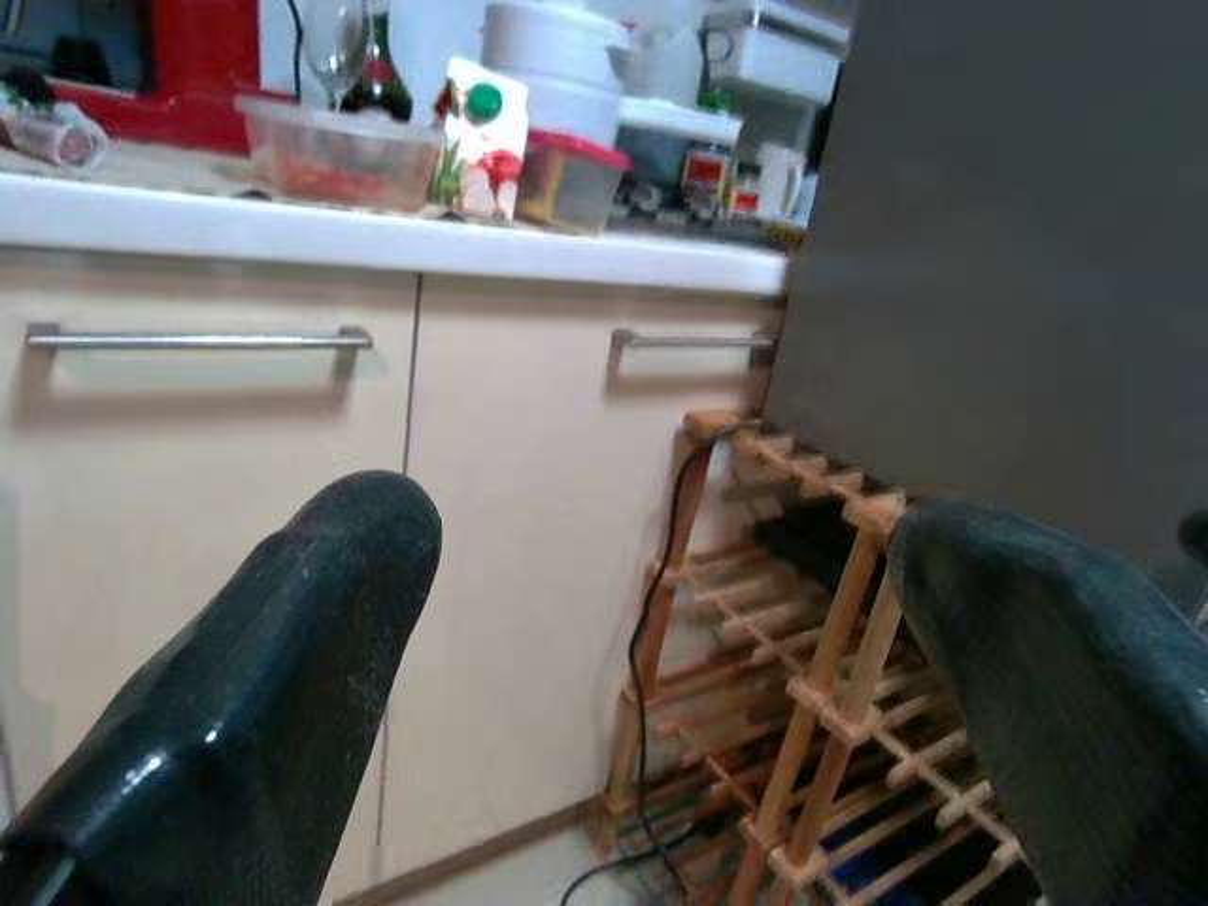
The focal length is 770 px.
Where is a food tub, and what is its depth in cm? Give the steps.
Location: (346, 159)
Edges: (250, 144), (433, 169)
Span in pixels = sqrt((433 - 250)^2 + (169 - 144)^2) = 185 px
Actual span: about 12.9 cm
Depth = focal length * actual span / span in pixels = 770 * 12.9 / 185 = 53.7 cm
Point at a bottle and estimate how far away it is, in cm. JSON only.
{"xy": [380, 89], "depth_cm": 91.3}
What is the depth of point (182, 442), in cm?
54.8
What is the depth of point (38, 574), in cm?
53.2
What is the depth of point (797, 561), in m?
0.861
